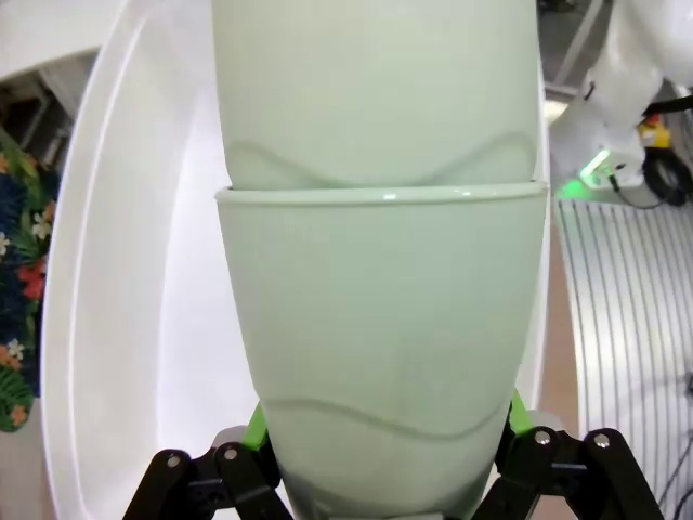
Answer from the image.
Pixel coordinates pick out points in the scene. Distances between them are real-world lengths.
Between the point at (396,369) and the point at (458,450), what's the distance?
Around 0.032 m
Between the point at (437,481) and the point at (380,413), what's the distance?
Around 0.030 m
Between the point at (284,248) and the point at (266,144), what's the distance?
Around 0.018 m
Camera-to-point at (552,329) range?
Around 0.384 m
